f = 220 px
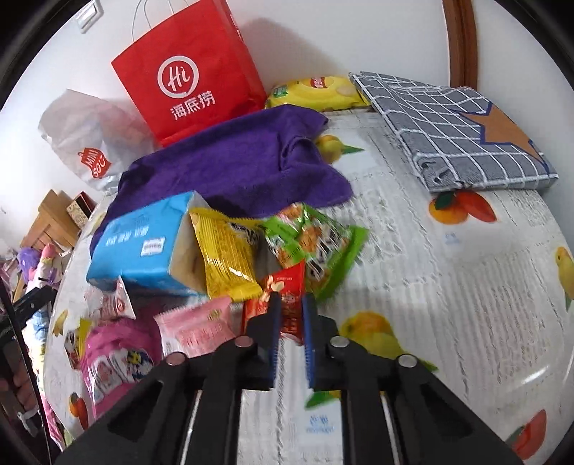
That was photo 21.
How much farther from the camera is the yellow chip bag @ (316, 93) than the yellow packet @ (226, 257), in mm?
167 mm
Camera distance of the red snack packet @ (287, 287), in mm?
130 mm
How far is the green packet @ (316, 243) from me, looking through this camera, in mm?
147 mm
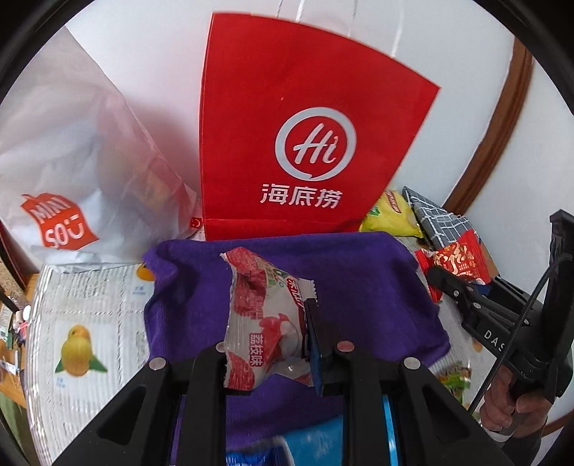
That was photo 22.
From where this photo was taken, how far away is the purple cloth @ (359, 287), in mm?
286 mm
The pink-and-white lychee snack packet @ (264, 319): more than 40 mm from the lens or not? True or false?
true
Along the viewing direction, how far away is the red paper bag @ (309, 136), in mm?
189 mm
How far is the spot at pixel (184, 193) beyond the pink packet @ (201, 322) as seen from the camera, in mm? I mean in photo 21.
43 mm
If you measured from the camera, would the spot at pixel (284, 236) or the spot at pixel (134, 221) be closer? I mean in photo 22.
the spot at pixel (134, 221)
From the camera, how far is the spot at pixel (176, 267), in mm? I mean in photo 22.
210 mm
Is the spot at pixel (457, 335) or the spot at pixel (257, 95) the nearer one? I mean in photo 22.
the spot at pixel (257, 95)
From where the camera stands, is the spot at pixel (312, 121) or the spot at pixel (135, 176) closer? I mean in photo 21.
the spot at pixel (312, 121)
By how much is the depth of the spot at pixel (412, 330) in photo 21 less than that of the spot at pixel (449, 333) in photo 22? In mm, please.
140 mm
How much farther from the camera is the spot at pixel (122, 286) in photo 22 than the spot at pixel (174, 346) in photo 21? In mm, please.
76 mm
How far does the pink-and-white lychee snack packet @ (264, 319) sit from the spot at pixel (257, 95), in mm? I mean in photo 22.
167 mm
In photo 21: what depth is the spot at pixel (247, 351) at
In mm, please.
71 mm
